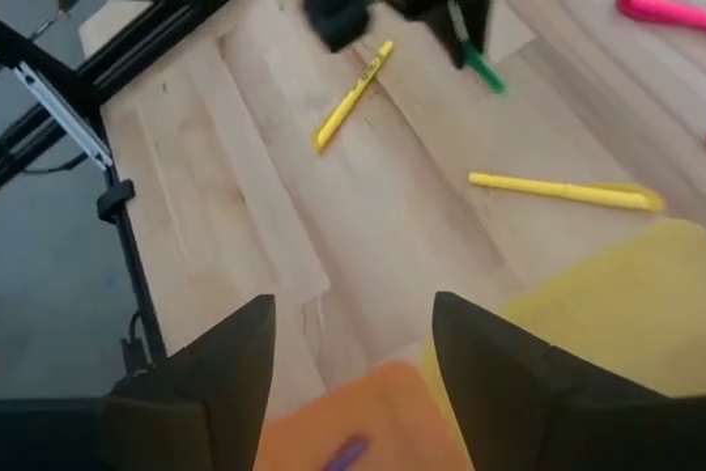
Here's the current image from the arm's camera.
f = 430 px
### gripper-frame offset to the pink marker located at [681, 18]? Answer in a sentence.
Relative to the jaws and in their own frame, the pink marker located at [681, 18] is 10.9 inches to the right, 4.0 inches up and 10.9 inches forward.

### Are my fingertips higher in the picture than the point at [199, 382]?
Yes.

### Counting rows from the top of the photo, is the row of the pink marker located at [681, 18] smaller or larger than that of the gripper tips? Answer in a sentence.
The row number is smaller for the pink marker located at [681, 18].

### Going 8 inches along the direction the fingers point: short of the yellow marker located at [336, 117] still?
Yes

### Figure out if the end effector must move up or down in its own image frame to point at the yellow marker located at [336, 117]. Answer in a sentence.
As shown by the wrist cam, the gripper reaches the yellow marker located at [336, 117] in aim by moving up.

